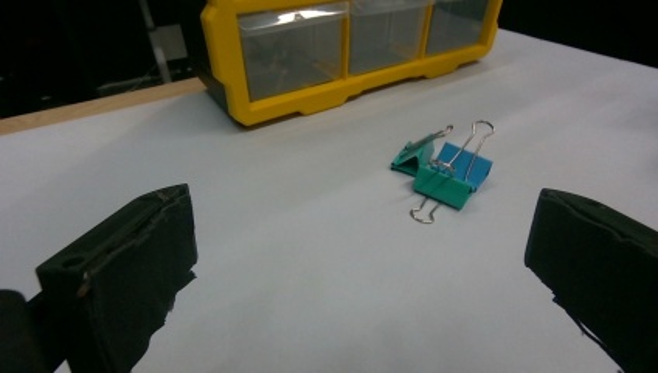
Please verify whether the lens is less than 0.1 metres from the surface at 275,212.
No.
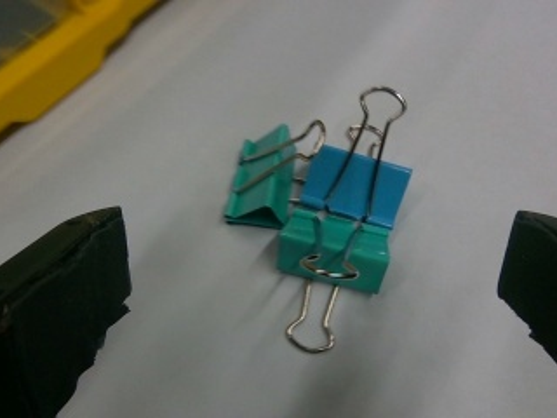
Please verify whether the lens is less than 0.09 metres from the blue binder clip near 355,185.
No.
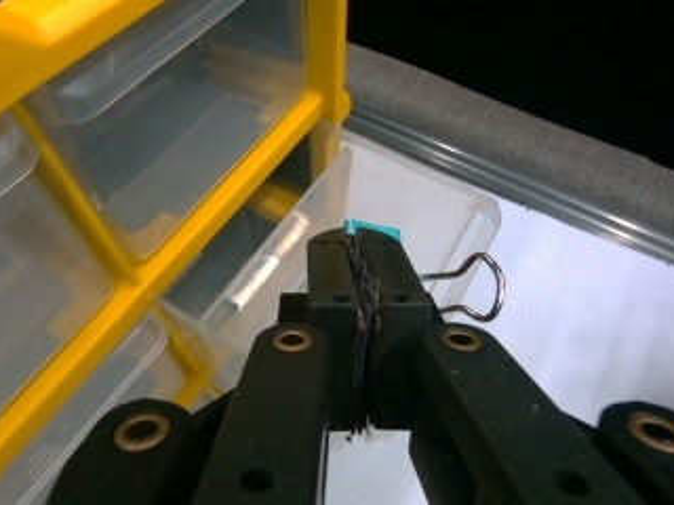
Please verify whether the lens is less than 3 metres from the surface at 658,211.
Yes.
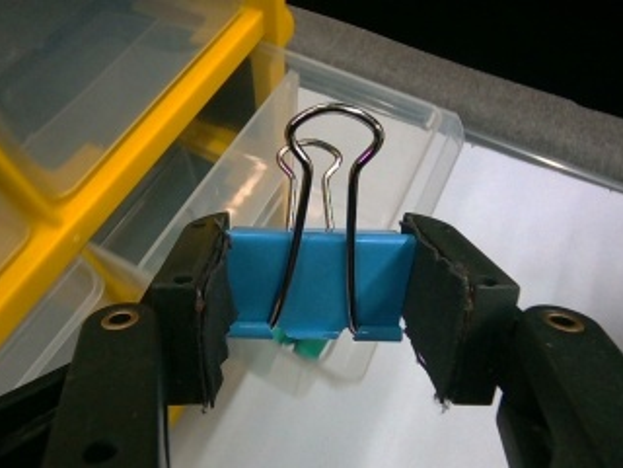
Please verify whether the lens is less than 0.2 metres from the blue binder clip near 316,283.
Yes.
